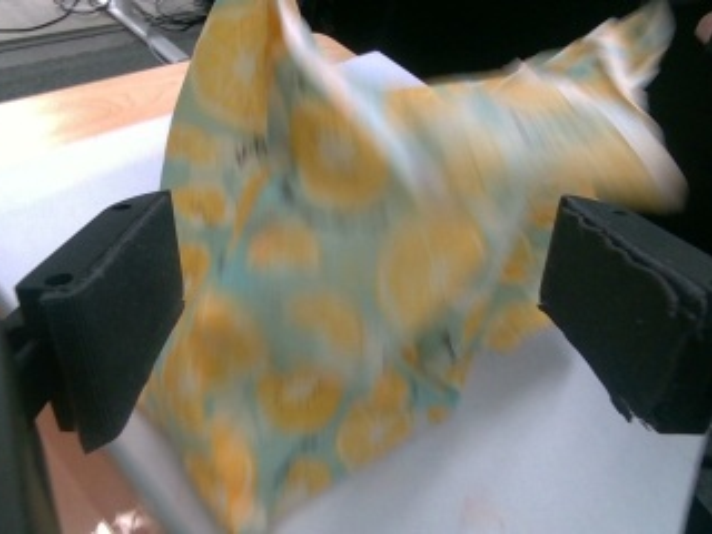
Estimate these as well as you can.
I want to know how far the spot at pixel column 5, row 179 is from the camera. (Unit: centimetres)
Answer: 32
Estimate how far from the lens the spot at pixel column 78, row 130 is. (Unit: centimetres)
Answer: 40
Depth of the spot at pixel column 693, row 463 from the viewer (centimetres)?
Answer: 36
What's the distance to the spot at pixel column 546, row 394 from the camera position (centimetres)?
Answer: 36
